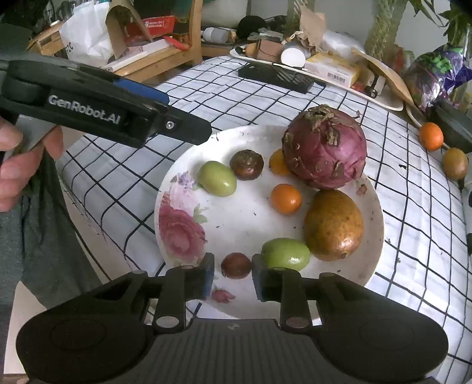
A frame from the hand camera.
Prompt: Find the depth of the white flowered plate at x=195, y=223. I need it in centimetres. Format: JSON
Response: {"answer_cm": 19.6}

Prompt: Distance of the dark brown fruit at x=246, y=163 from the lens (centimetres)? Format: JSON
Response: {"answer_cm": 21.3}

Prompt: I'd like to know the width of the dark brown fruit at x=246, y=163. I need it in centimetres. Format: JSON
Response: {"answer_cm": 3.4}

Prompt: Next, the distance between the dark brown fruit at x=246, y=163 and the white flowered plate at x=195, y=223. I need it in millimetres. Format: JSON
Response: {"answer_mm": 76}

